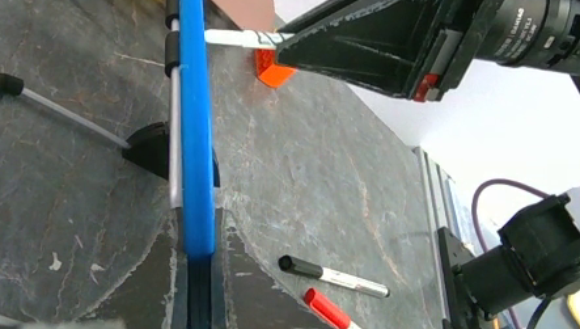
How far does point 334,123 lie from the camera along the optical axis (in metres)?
0.714

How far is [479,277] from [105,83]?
0.464 m

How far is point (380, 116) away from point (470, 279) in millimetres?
335

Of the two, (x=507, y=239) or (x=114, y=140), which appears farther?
(x=507, y=239)

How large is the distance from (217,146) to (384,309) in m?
0.209

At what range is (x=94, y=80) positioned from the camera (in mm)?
394

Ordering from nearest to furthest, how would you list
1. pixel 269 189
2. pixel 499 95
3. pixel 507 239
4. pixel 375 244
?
pixel 269 189 → pixel 375 244 → pixel 507 239 → pixel 499 95

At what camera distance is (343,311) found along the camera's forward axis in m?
0.469

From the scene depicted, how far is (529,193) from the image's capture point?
0.976m

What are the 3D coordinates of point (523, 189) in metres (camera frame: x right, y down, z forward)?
(0.369, 0.039, 0.972)

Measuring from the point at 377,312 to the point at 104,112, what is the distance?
0.293 meters

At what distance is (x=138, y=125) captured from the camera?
1.325 ft

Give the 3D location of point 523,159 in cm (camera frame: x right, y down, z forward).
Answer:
(36.1, -0.9, 94.8)

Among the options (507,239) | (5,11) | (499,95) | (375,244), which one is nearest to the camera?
(5,11)

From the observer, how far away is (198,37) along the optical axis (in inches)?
5.16

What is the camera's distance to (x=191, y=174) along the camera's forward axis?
10.9 cm

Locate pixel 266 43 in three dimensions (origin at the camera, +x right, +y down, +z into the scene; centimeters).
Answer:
(-1.5, -7.3, 34.3)

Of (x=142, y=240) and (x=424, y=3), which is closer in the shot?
(x=424, y=3)

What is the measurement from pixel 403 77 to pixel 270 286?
26.9 centimetres

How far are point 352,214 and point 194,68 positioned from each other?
0.482 m

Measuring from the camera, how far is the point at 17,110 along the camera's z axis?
31.9cm

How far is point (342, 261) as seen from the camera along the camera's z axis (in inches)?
20.37
